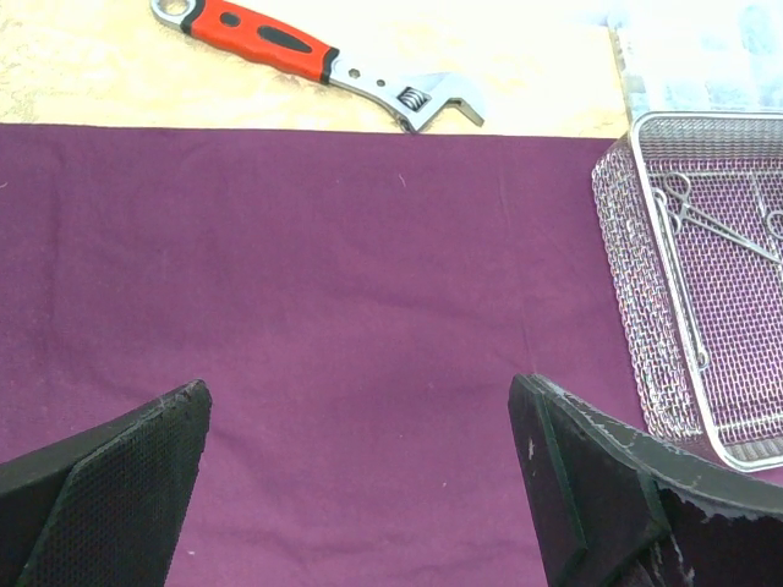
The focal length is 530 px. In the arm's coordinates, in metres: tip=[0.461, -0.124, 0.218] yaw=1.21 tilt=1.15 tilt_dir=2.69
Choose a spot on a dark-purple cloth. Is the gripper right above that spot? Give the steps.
Dark-purple cloth: at (350, 274)
Where the gripper would land: (314, 425)
Offset right in the image: about 0.019 m
Offset up in the image: about 0.101 m
Image right, in the arm's axes = (cos(yaw), sin(yaw)) = (cos(1.21), sin(1.21)) = (0.353, 0.936)
Image up, in the arm's axes = (-sin(yaw), cos(yaw)) = (-0.936, 0.353)
Move = offset right * image right + offset up * image up = 0.019 * (0.353, 0.936) + 0.101 * (-0.936, 0.353) = (-0.088, 0.053) m
Goal = tip + move = (0.461, -0.124) + (-0.088, 0.053) = (0.373, -0.071) m
Distance to move = sqrt((-0.088)^2 + 0.053^2) = 0.103 m
Lined up (within 0.02 m)? 0.103 >= 0.02, so no
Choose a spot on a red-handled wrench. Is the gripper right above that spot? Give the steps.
Red-handled wrench: at (230, 27)
Where the gripper would land: (314, 425)
Offset right in the image: about -0.076 m
Offset up in the image: about 0.274 m
Image right, in the arm's axes = (cos(yaw), sin(yaw)) = (cos(1.21), sin(1.21)) = (0.353, 0.936)
Image up, in the arm's axes = (-sin(yaw), cos(yaw)) = (-0.936, 0.353)
Move = offset right * image right + offset up * image up = -0.076 * (0.353, 0.936) + 0.274 * (-0.936, 0.353) = (-0.283, 0.026) m
Goal = tip + move = (0.461, -0.124) + (-0.283, 0.026) = (0.178, -0.098) m
Distance to move = sqrt((-0.283)^2 + 0.026^2) = 0.284 m
Lined up (within 0.02 m)? 0.284 >= 0.02, so no
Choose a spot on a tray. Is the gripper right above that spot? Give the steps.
Tray: at (778, 312)
Where the gripper would land: (314, 425)
Offset right in the image: about 0.380 m
Offset up in the image: about 0.097 m
Image right, in the arm's axes = (cos(yaw), sin(yaw)) = (cos(1.21), sin(1.21)) = (0.353, 0.936)
Image up, in the arm's axes = (-sin(yaw), cos(yaw)) = (-0.936, 0.353)
Move = offset right * image right + offset up * image up = 0.380 * (0.353, 0.936) + 0.097 * (-0.936, 0.353) = (0.043, 0.390) m
Goal = tip + move = (0.461, -0.124) + (0.043, 0.390) = (0.504, 0.266) m
Distance to move = sqrt(0.043^2 + 0.390^2) = 0.392 m
Lined up (within 0.02 m)? 0.392 >= 0.02, so no
